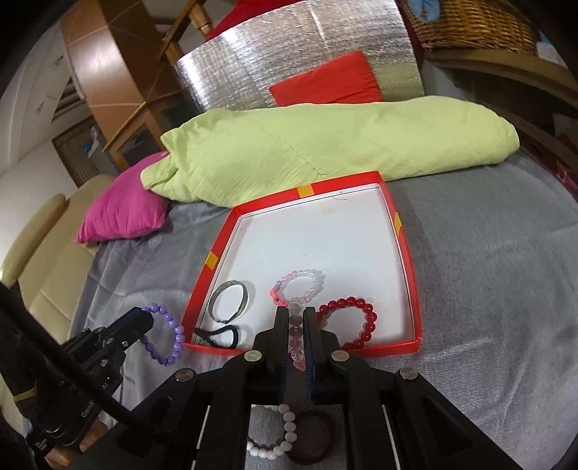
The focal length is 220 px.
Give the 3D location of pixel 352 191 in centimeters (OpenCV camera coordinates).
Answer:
(9.7, -10.3, 34.0)

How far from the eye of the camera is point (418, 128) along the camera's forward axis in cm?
27.8

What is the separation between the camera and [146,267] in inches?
18.92

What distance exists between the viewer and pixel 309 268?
0.267 m

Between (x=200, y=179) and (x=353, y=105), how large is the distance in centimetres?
34.5

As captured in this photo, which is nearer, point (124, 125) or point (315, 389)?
point (315, 389)

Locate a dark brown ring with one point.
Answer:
(313, 443)

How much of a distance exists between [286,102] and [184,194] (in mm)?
590

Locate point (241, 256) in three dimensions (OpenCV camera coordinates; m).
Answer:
(-0.079, 0.003, 0.338)

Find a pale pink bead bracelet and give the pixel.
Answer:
(296, 336)

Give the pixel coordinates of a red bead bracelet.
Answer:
(356,320)

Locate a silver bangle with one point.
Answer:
[229,302]

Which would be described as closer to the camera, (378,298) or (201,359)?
(378,298)

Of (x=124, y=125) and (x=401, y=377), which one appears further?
(x=124, y=125)

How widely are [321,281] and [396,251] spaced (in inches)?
3.65

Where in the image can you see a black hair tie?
[220, 336]

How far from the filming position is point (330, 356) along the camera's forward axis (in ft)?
0.265

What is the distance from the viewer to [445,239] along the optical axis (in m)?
0.220

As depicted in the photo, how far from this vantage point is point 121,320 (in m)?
0.149

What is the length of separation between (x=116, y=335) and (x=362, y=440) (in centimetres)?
18.4

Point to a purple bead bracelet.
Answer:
[168, 336]

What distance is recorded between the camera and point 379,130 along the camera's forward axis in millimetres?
307

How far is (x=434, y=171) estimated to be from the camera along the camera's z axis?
0.987ft
